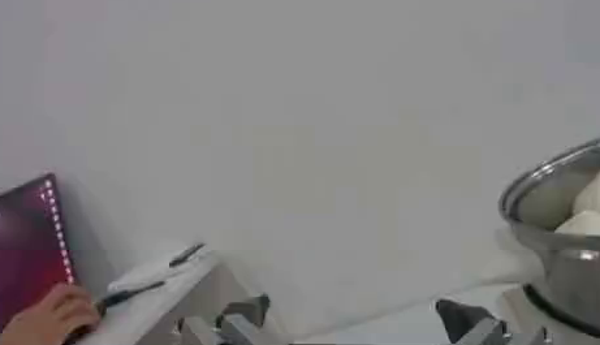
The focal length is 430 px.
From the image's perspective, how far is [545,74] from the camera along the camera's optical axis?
61.2cm

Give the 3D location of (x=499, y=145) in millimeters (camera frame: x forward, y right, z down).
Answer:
(645, 309, -42)

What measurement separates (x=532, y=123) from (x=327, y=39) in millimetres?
341

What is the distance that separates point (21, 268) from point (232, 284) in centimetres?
39.8

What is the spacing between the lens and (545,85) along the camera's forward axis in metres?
0.614

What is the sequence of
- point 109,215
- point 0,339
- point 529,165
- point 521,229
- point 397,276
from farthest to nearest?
1. point 109,215
2. point 397,276
3. point 529,165
4. point 0,339
5. point 521,229

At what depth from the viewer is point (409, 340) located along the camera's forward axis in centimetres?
62.3

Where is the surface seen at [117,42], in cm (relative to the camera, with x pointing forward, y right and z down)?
(78.0, -31.2, -22.3)

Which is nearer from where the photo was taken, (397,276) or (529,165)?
(529,165)

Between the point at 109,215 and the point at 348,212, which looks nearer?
the point at 348,212

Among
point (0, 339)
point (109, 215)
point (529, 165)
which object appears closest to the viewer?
point (0, 339)

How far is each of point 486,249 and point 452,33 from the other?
0.344m

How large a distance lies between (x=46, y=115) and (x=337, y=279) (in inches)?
24.33

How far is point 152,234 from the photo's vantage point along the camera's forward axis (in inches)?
32.34

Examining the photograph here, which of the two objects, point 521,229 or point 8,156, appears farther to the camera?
point 8,156

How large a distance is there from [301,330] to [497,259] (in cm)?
36.9

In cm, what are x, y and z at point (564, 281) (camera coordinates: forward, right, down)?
(27.1, 17.8, 7.4)

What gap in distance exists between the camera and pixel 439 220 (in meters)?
0.686

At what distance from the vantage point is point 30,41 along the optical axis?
2.698 feet

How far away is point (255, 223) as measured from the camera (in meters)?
0.767

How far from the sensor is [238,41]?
0.723 meters

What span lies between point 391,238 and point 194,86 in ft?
1.386

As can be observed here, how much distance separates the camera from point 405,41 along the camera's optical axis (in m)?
0.655
